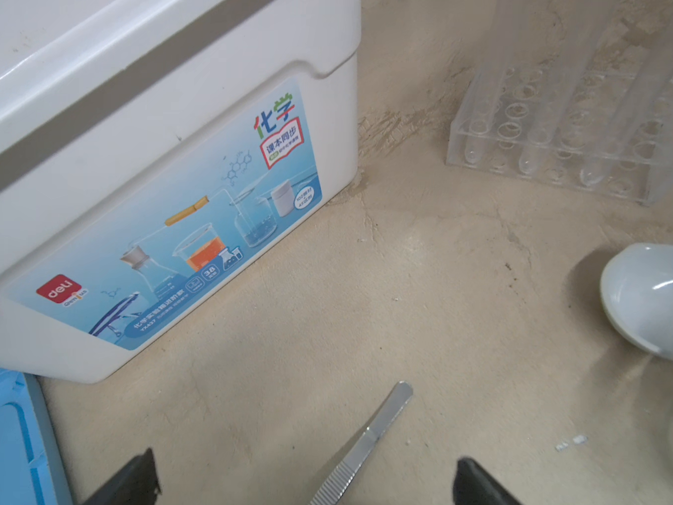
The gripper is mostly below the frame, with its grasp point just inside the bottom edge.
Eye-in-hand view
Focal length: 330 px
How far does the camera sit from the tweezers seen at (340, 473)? about 7.5 in
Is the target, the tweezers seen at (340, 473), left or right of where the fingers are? right
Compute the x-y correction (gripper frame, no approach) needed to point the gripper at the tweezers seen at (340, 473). right: 0.9 in, down: 3.5 in
